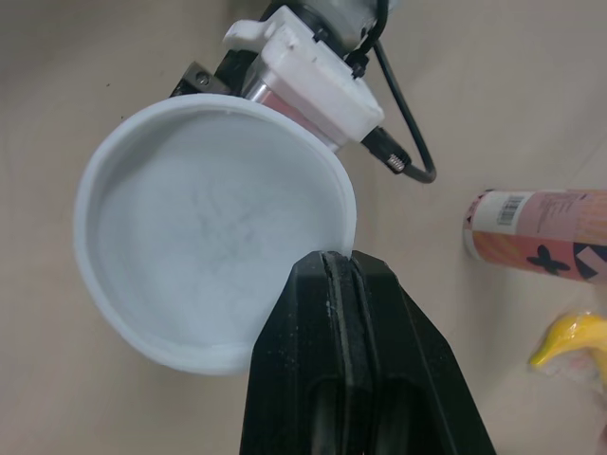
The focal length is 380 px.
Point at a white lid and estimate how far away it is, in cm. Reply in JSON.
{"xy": [210, 191], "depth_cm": 10.1}
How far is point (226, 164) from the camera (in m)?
0.100
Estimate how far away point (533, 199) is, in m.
0.277
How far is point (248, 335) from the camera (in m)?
0.103
